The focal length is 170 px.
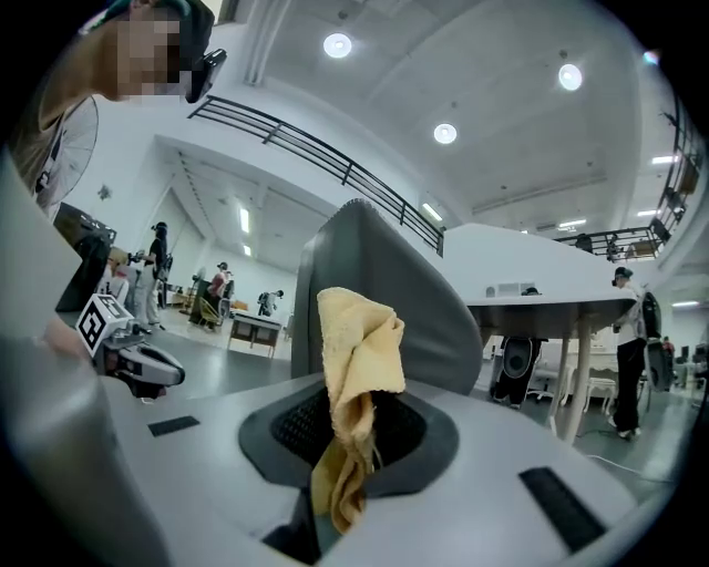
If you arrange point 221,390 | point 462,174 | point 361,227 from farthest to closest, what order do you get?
1. point 462,174
2. point 221,390
3. point 361,227

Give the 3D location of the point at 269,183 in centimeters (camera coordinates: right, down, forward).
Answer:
(-143.5, -176.5, 237.5)

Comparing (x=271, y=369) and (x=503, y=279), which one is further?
(x=503, y=279)

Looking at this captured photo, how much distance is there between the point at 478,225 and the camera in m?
3.449

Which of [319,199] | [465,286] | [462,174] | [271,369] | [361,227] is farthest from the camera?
[462,174]

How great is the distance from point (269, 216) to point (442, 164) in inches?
215.99

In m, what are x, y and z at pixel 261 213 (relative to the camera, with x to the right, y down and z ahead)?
(-2.183, -1.757, 3.450)

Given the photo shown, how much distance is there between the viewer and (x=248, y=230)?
387.3 cm

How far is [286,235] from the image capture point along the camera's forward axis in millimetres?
4381

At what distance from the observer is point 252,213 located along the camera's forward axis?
345.4cm

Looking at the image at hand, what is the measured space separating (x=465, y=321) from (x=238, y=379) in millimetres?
1554

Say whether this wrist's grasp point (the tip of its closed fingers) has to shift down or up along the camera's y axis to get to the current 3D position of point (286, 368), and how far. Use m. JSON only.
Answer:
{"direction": "down", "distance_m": 0.863}

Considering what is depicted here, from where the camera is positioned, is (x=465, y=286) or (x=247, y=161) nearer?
(x=247, y=161)

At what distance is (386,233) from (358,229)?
0.027 meters

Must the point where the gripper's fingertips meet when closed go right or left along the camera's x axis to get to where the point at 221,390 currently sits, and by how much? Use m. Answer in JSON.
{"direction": "left", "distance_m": 0.873}

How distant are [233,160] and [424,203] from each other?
6218 millimetres

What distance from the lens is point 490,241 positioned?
3.061 metres

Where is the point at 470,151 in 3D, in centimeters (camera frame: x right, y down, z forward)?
(344.1, -409.2, 357.5)

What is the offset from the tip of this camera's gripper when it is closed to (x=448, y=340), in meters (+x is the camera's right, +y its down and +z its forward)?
(0.093, -0.004, 0.034)

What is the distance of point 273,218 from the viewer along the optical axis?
3.637 m

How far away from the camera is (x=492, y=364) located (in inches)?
78.21

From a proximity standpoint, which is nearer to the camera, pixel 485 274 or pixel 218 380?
pixel 218 380

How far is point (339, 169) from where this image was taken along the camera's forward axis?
2.722m

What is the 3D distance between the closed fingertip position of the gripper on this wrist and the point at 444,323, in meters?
0.099

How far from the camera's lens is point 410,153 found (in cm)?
382.4

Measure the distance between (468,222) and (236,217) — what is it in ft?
25.647

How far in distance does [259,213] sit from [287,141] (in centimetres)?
173.7
